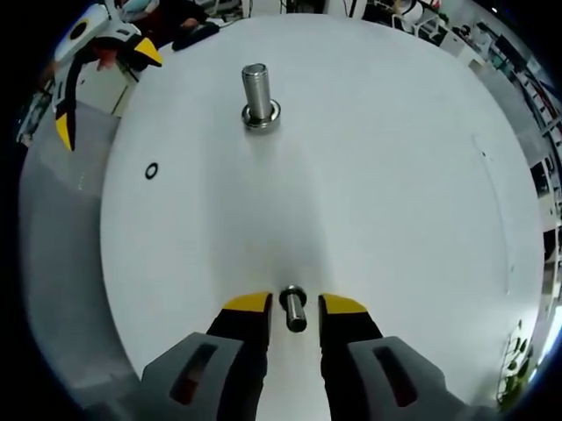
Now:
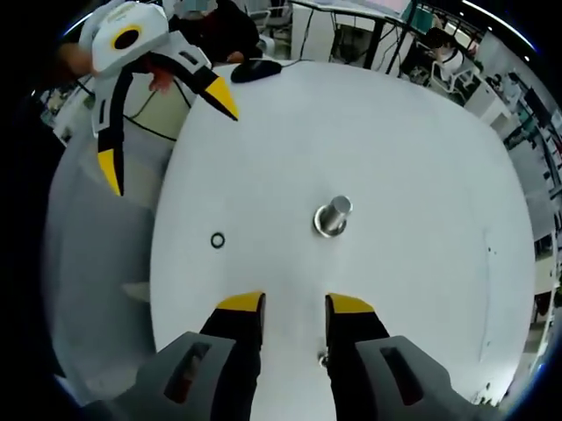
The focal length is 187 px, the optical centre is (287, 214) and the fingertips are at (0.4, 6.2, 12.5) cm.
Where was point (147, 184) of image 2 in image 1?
[99, 155]
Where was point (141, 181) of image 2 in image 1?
[93, 153]
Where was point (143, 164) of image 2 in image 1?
[95, 140]
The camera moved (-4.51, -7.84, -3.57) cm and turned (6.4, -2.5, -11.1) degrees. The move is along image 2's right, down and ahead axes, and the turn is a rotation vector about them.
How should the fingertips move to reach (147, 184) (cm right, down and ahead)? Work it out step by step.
Match in image 1: (99, 155)
Lens distortion: too large to triangulate
Depth by eye ≈ 21.9 cm
Right of the camera ≈ -20.9 cm
Down from the camera ≈ -4.5 cm
From the fingertips = (right, down, depth) − fingertips = (-20.9, -4.5, 21.9) − (0.4, 6.2, 12.5) = (-21.3, -10.7, 9.4) cm
Would closing now pinch that exact spot? no
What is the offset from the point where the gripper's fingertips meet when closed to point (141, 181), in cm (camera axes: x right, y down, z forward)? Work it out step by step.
Match in image 1: (93, 153)
Lens distortion: too large to triangulate
Depth by eye ≈ 20.8 cm
Right of the camera ≈ -21.3 cm
Down from the camera ≈ -4.9 cm
From the fingertips = (right, down, depth) − fingertips = (-21.3, -4.9, 20.8) − (0.4, 6.2, 12.5) = (-21.7, -11.1, 8.3) cm
Would closing now pinch that exact spot? no
